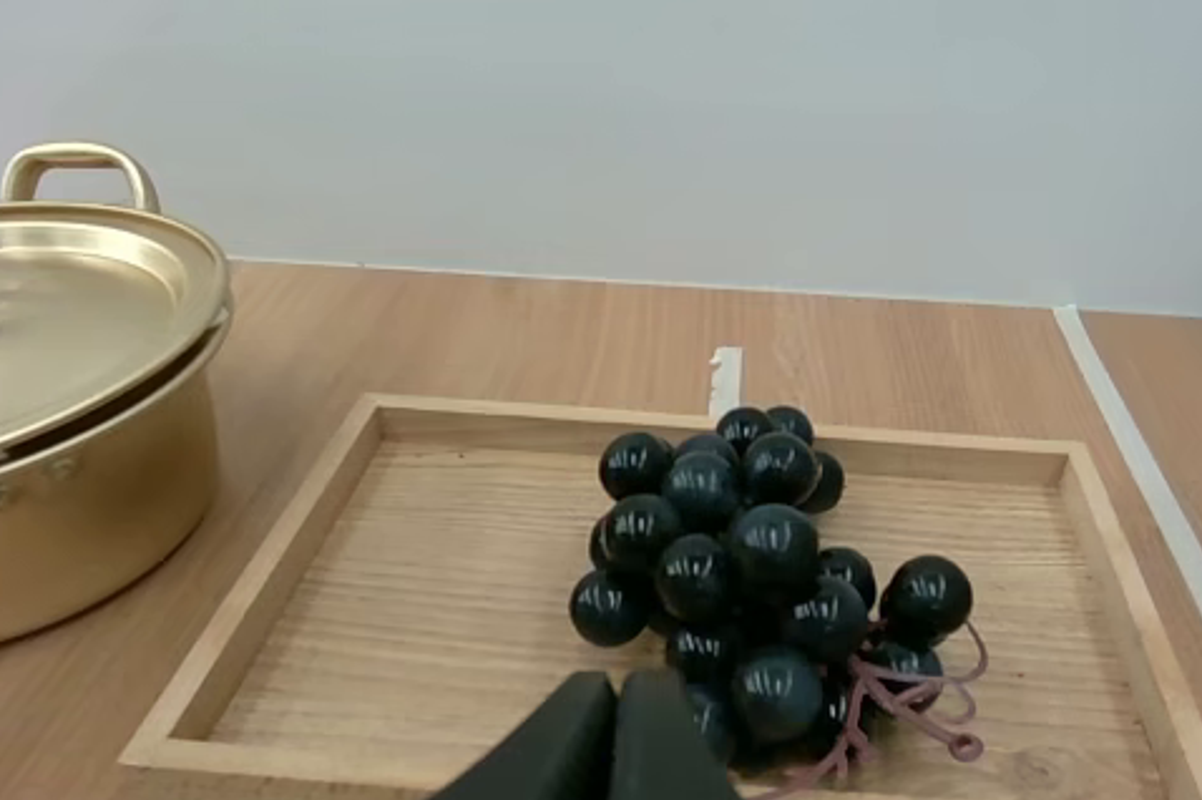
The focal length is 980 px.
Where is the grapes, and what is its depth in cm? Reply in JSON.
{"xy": [753, 567], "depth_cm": 22.6}
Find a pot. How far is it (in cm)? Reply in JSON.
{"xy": [49, 416], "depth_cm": 24.3}
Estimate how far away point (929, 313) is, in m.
0.475
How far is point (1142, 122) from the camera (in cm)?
43.3
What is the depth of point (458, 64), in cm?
43.0
